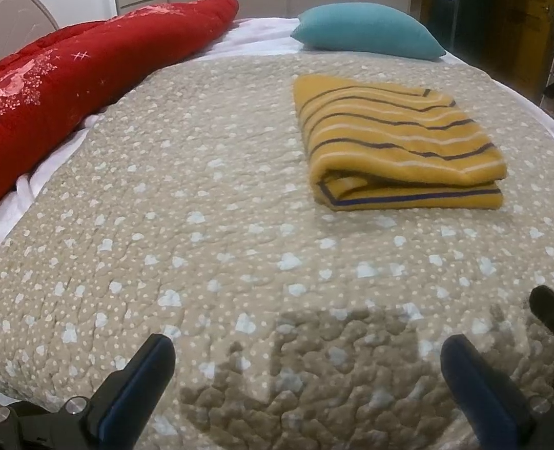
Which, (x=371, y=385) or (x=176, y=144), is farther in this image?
(x=176, y=144)

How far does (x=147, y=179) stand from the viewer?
350 millimetres

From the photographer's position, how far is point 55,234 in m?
0.283

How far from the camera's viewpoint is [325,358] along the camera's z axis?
186mm

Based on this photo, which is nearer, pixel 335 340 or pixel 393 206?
pixel 335 340

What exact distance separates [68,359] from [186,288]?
0.114 meters

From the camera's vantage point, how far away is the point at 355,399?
168 mm

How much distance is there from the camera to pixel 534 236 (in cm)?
24.4

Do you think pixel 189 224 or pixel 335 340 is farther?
pixel 189 224

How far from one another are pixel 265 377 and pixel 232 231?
0.133 meters

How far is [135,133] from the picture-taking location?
1.430 feet

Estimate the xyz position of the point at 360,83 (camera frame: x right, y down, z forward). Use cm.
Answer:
(10.6, -18.9, 38.1)

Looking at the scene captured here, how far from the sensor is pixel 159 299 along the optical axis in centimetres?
21.9

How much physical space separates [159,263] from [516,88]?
3.021 meters

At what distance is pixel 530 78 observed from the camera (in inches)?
69.43

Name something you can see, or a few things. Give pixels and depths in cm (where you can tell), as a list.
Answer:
- quilted beige bedspread (209, 219): 28.8 cm
- teal pillow (366, 28): 71.2 cm
- rolled red quilt (5, 120)

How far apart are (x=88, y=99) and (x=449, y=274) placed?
0.628 meters

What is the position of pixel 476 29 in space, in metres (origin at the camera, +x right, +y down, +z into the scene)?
(1.945, -2.054, 2.292)
